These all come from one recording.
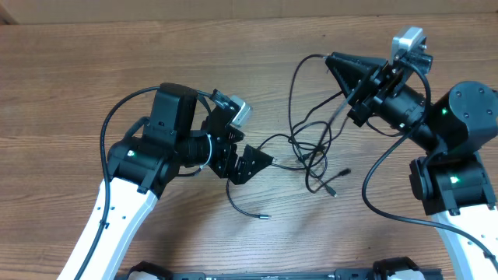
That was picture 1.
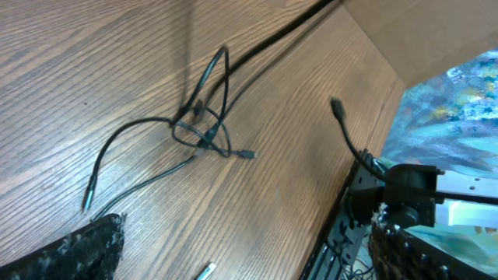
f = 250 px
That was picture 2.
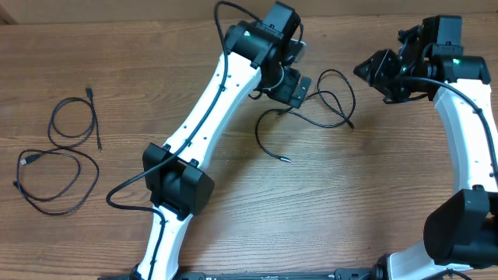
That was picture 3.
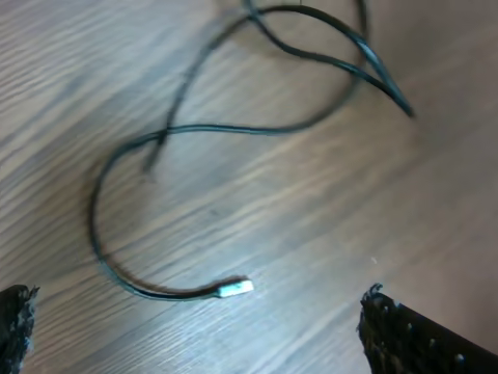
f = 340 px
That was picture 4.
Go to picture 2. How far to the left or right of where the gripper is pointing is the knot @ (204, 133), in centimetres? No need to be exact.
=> Best guess: 7 centimetres to the left.
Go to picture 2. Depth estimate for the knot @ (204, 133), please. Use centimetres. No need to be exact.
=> It's about 39 centimetres away.
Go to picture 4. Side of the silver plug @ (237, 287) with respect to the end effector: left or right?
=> Right for the silver plug @ (237, 287).
